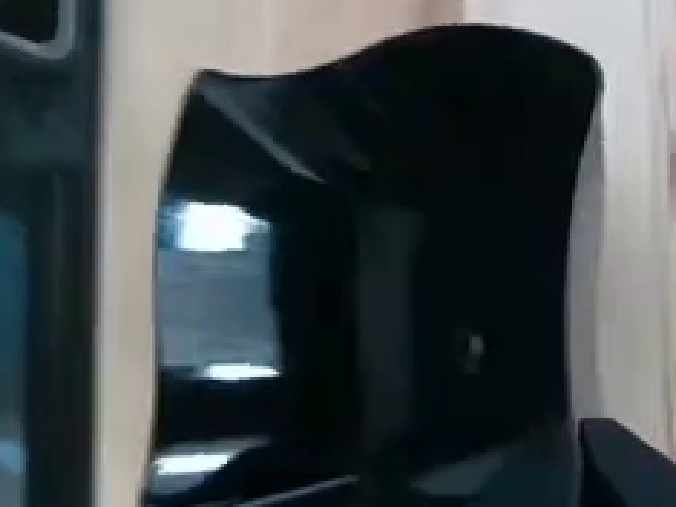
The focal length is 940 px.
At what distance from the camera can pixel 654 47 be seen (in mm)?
167

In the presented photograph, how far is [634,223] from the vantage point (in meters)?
0.165

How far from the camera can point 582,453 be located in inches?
3.54

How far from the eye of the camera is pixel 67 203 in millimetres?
235

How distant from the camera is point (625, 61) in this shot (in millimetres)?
169

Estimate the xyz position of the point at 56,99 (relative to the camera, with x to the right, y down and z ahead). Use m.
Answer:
(-0.065, -0.036, 0.235)

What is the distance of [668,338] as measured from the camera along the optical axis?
0.159m

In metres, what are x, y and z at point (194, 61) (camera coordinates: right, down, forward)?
(-0.031, -0.043, 0.222)

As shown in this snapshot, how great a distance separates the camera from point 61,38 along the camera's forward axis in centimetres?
23.2

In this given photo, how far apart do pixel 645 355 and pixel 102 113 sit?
0.465 feet

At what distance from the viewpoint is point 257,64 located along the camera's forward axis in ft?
0.698

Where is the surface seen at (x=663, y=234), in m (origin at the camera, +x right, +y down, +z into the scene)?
(0.059, -0.004, 0.162)

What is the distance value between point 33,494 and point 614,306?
0.473 ft

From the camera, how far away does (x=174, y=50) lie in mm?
225
